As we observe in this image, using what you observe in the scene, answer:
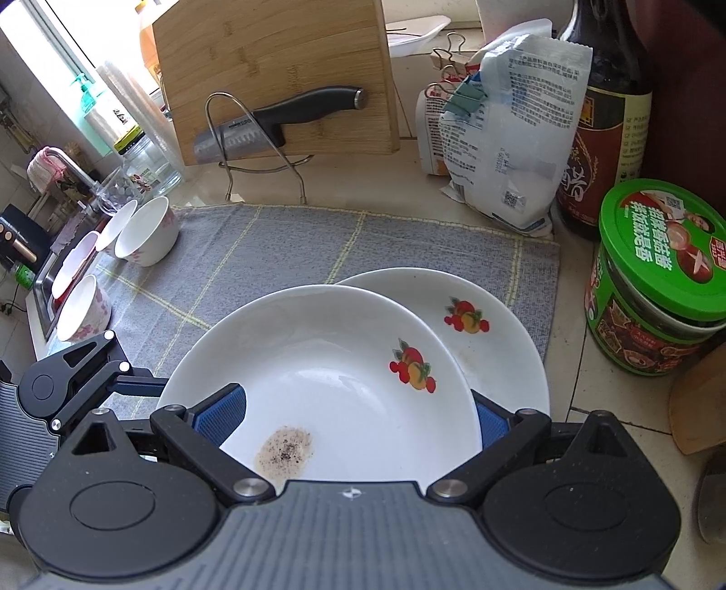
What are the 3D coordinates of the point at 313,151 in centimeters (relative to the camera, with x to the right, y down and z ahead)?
(-3.7, -15.7, 30.5)

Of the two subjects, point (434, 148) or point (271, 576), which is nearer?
point (271, 576)

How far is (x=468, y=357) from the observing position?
19.3cm

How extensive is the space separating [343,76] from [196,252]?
270mm

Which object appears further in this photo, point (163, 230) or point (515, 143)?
point (163, 230)

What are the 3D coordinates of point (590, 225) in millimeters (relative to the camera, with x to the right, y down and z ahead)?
(176, -63, 198)

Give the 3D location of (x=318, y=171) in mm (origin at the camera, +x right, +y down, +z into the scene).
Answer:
(-40, -167, 380)

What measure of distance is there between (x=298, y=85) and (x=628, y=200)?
285 mm

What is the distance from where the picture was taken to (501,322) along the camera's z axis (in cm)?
17.4

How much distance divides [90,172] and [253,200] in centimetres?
99.9

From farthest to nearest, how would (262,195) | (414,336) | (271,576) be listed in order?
(262,195) → (414,336) → (271,576)

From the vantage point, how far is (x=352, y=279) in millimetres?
219

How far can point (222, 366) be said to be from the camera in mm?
169

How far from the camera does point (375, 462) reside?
133mm

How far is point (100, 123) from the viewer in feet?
1.549

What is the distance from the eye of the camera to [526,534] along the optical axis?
4.0cm

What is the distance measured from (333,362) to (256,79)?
304 millimetres

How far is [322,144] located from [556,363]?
0.271 meters

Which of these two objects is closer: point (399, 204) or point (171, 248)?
point (399, 204)

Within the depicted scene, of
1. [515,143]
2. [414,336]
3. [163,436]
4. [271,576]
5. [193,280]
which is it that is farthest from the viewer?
[193,280]

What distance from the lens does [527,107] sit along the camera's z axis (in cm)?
15.7

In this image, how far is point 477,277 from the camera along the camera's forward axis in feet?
0.764

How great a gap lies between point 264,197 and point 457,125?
257 millimetres
